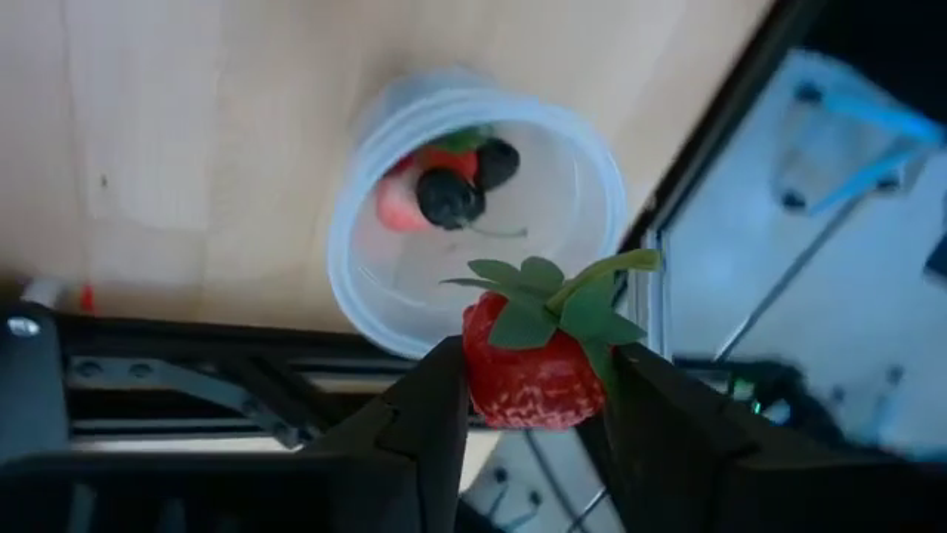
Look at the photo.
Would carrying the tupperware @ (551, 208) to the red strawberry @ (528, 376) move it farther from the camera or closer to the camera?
Closer.
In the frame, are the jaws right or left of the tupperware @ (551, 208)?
Left.
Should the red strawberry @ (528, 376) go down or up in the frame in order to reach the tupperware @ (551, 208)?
Up.
